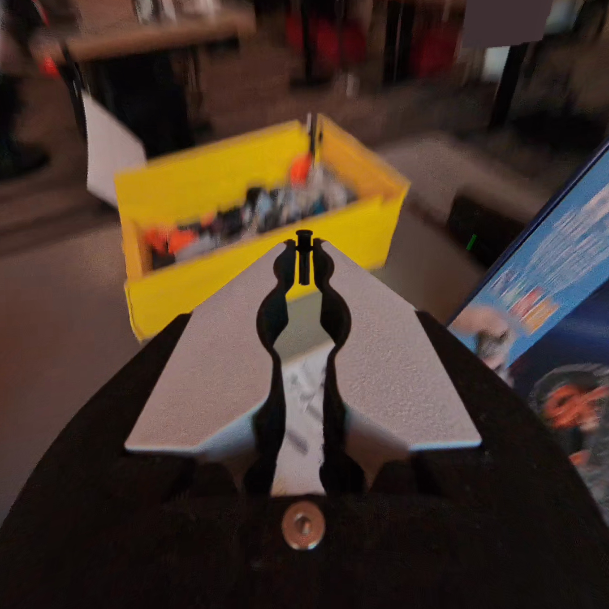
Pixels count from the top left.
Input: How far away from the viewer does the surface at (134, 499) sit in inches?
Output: 2.4 inches
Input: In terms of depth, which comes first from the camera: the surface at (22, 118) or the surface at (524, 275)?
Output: the surface at (524, 275)
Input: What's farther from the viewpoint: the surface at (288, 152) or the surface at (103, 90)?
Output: the surface at (103, 90)
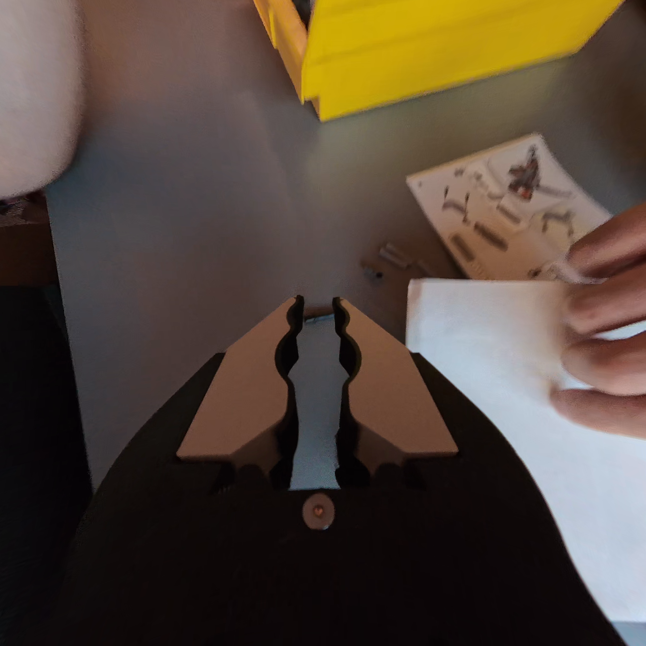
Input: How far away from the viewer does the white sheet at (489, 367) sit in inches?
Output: 6.1 inches
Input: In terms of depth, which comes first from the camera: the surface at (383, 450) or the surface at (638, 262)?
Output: the surface at (383, 450)
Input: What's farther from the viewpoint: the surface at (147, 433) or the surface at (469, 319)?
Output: the surface at (469, 319)
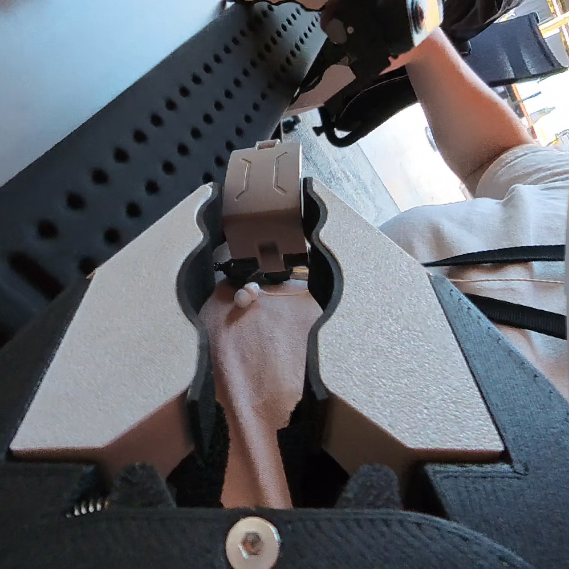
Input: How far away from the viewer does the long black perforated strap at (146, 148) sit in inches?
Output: 9.9 inches
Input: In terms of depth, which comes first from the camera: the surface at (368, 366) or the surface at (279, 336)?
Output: the surface at (368, 366)
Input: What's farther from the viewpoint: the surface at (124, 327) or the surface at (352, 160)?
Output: the surface at (352, 160)
